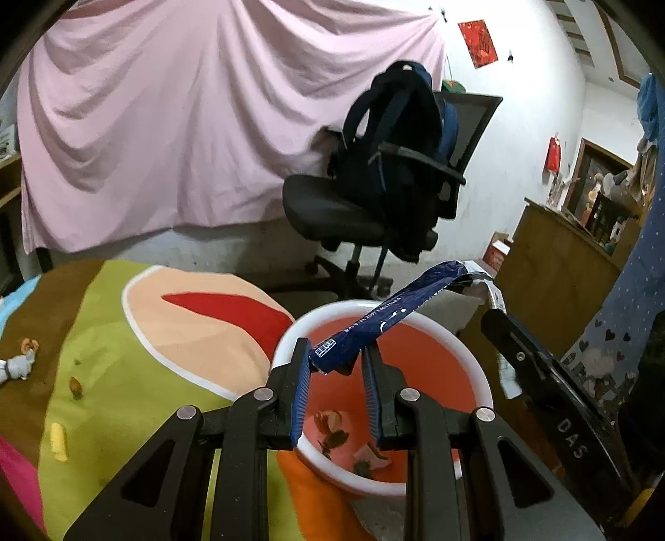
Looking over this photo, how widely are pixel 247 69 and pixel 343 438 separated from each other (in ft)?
3.689

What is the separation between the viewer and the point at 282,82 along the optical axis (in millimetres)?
713

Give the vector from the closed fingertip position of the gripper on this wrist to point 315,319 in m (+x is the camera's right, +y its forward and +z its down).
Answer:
(-0.024, 0.197, 0.016)

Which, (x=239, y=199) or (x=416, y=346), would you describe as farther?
(x=239, y=199)

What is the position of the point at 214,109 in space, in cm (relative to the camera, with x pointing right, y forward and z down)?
(-41.9, 67.5, -60.0)

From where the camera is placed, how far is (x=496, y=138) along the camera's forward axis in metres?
1.306

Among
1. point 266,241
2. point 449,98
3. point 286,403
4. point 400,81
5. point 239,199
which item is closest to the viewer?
point 286,403

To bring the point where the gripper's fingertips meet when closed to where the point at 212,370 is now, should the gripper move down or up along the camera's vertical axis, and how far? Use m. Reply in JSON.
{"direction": "down", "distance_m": 0.039}

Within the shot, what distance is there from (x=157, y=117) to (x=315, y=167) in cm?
65.3

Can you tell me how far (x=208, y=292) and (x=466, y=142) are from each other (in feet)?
2.277

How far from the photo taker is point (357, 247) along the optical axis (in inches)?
34.76

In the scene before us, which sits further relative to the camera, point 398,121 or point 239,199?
point 239,199

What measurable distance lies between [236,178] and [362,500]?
0.987 m

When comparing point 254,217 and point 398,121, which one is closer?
point 398,121

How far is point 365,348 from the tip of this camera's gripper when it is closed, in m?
0.027

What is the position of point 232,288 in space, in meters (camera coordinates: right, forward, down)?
(-0.122, 0.291, 0.009)

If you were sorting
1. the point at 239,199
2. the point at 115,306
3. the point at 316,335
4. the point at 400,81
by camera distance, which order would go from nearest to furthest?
the point at 115,306 < the point at 316,335 < the point at 400,81 < the point at 239,199

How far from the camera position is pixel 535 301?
24.02 inches

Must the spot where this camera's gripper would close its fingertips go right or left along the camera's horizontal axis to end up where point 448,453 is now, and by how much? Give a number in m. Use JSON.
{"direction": "right", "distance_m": 0.029}

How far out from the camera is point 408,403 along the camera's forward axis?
69 millimetres

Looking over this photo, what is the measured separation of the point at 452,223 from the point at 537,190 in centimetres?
143.7

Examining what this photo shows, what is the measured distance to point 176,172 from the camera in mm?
746

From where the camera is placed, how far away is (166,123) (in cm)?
61.7

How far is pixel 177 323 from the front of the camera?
0.687 feet

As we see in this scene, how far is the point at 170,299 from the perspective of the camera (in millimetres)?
229

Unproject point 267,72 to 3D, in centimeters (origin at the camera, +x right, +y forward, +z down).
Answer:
(-24.0, 66.4, -74.4)

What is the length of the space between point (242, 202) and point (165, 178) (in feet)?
1.078
